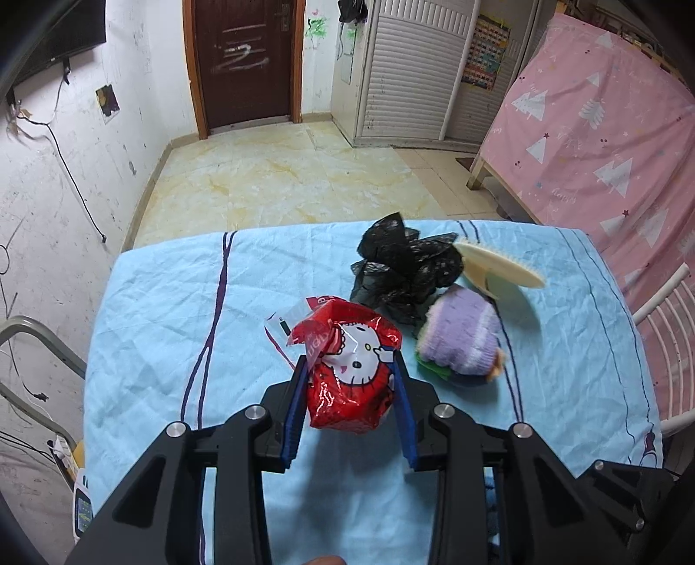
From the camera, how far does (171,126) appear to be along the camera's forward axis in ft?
4.979

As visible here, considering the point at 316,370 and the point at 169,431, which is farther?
the point at 316,370

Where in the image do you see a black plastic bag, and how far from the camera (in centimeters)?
[403,264], 15.1 centimeters

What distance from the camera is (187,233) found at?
117.8 cm

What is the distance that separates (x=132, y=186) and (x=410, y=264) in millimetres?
1734

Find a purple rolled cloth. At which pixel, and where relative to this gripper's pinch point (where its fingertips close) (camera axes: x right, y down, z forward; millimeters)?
(460, 339), offset (60, -12, 3)

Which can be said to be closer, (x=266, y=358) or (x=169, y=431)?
(x=169, y=431)

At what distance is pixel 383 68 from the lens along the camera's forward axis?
1224 millimetres

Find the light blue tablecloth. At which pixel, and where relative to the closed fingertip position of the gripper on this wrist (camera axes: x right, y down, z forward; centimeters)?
[174, 326], offset (-11.6, -1.5, 1.9)

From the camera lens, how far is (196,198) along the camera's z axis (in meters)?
1.327

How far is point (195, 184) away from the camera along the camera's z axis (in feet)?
4.602

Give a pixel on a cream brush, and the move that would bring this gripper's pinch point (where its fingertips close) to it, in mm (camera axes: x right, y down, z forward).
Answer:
[500, 264], offset (104, -56, 31)

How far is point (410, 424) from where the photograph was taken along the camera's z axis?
0.075 meters

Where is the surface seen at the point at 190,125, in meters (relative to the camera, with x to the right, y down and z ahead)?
(-1.334, -1.439, 1.614)

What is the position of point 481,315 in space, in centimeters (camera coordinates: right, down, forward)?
(7.8, 1.1, 14.4)

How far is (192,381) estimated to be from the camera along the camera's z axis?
13.4 centimetres

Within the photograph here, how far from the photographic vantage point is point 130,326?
142mm

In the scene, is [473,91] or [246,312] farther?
[473,91]

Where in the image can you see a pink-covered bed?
[608,130]

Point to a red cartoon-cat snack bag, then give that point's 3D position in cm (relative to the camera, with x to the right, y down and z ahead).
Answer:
[348,391], at (0.0, 3.7, 9.8)

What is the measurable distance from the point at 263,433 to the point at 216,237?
16.8 cm

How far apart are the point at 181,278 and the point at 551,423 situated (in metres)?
0.294

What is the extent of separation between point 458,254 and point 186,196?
1695 millimetres
